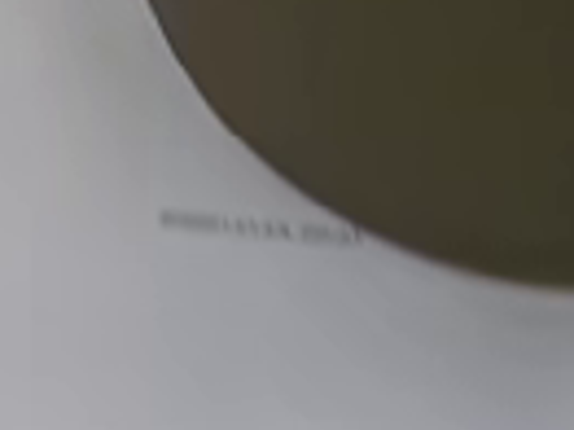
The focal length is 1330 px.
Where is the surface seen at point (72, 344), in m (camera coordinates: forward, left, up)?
(0.250, 0.040, -0.024)

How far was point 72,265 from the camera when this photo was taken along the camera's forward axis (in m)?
0.255

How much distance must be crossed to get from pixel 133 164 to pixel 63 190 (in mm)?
15

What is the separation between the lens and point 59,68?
0.889 ft

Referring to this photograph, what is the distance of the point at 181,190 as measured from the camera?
261 millimetres

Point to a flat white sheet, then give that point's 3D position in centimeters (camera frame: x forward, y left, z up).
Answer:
(32, 388), at (24.7, 4.7, -3.2)

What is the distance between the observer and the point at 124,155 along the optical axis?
264 mm

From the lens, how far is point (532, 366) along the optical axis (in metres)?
0.254

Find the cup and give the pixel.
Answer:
(536, 19)

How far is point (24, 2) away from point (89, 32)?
0.051ft

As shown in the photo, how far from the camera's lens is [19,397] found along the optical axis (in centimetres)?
24.6

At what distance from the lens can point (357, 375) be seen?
0.824 feet

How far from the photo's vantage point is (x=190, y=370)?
0.249 metres

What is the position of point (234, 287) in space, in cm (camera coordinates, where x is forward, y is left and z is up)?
(25.5, 1.0, -1.4)
